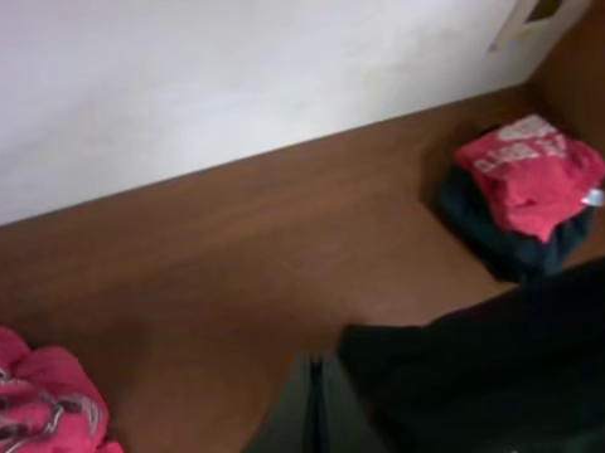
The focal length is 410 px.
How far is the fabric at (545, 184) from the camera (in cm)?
71.7
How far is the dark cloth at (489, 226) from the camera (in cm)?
67.0
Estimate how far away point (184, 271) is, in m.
0.603
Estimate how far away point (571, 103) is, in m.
0.909
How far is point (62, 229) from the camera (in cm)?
60.3
